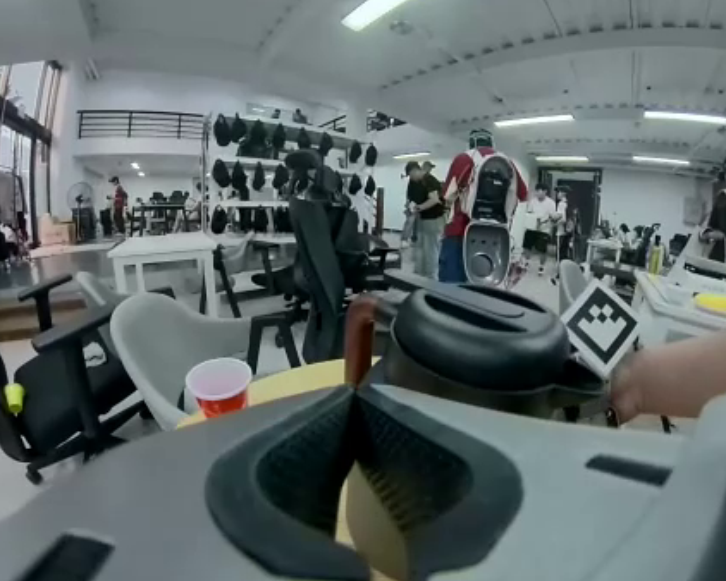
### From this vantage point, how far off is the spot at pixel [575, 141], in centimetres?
approximately 399.7 centimetres

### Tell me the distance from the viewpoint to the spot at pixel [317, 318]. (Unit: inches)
approximately 42.9 inches

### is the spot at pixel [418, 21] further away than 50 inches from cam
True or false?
true

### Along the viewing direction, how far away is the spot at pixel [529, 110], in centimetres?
approximately 342.0 centimetres

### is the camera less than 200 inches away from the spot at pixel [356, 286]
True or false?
true

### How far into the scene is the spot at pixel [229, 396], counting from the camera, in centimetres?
approximately 25.1 centimetres

